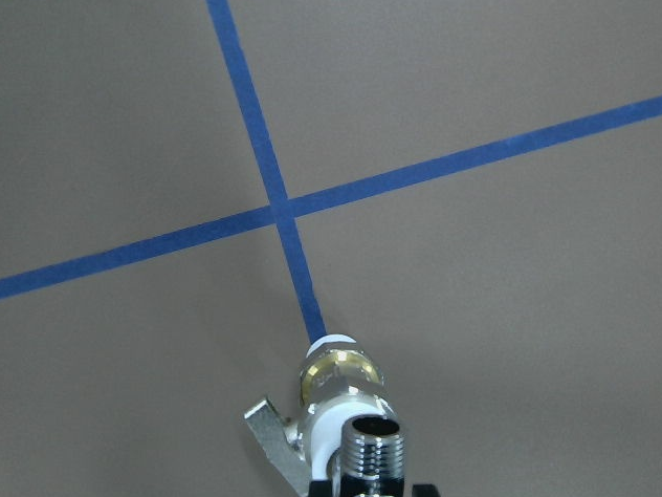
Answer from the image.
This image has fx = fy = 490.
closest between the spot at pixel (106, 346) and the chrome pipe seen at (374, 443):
the chrome pipe seen at (374, 443)
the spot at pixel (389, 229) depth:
25.6cm
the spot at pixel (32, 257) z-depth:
24.6cm
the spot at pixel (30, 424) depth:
25.7cm
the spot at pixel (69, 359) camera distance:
25.4cm
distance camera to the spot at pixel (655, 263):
26.6cm
